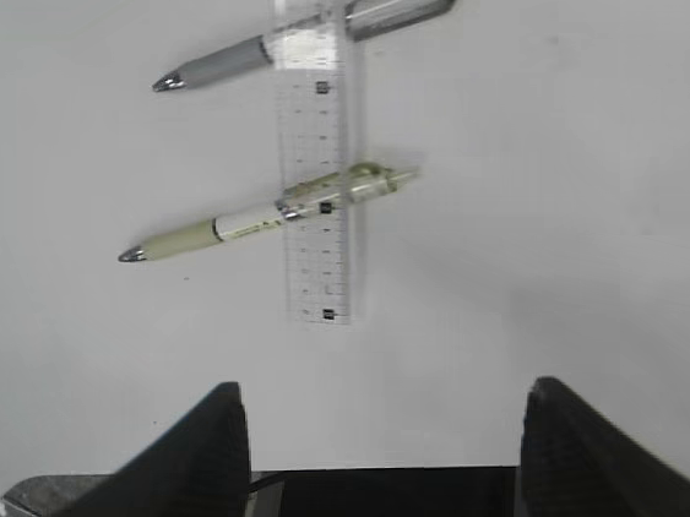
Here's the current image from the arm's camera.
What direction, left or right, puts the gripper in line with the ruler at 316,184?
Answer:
Left
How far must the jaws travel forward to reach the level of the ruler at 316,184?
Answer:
Approx. 155 mm
